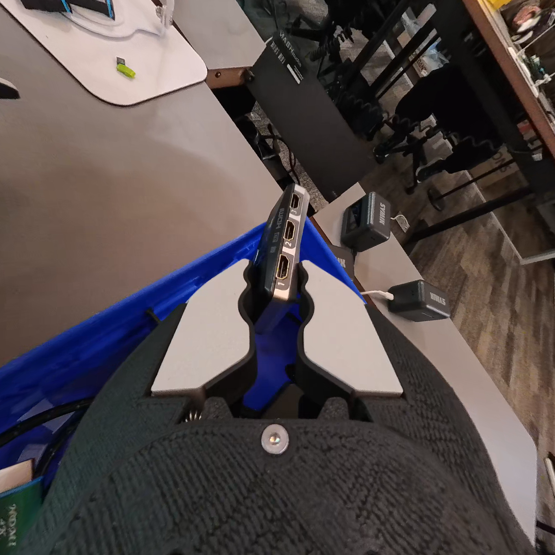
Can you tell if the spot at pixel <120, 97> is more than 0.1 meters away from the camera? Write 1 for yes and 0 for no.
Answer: 1
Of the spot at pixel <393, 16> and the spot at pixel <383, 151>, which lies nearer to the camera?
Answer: Of the spot at pixel <383, 151> and the spot at pixel <393, 16>, the one nearer the lens is the spot at pixel <393, 16>.
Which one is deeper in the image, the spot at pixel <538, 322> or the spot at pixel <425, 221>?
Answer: Comparing the spot at pixel <538, 322> and the spot at pixel <425, 221>, the more distant object is the spot at pixel <538, 322>.
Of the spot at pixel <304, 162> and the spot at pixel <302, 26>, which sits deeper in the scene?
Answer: Comparing the spot at pixel <304, 162> with the spot at pixel <302, 26>, the object at greater depth is the spot at pixel <302, 26>.
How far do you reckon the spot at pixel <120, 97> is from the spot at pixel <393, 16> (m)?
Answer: The real-world distance between the spot at pixel <120, 97> and the spot at pixel <393, 16> is approximately 1.38 meters.
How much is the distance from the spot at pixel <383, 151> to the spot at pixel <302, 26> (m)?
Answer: A straight line from the spot at pixel <383, 151> to the spot at pixel <302, 26> would be 1.09 meters long.
